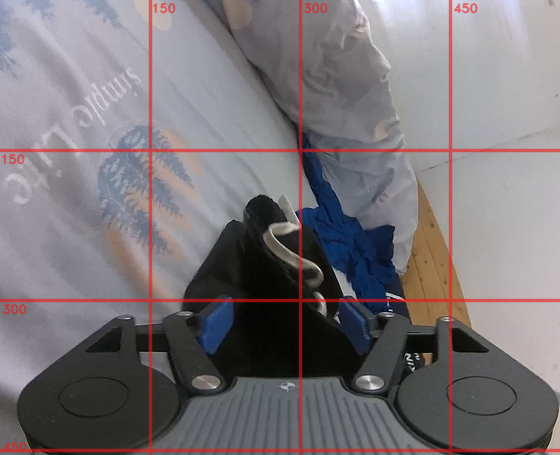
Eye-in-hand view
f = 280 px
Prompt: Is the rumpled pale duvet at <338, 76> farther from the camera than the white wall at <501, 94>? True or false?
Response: false

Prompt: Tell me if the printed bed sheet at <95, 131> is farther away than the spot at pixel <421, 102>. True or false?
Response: false

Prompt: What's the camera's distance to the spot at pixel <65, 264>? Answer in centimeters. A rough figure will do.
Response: 12 cm

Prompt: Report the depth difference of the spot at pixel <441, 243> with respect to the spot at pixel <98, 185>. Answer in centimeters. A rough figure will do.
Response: 109 cm

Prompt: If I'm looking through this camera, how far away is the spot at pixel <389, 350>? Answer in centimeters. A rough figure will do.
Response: 7 cm

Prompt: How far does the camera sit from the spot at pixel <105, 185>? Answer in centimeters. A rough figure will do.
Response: 16 cm

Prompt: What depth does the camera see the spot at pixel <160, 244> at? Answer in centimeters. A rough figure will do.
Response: 19 cm

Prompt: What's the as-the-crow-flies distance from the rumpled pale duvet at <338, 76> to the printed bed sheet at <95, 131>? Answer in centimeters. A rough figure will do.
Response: 60 cm

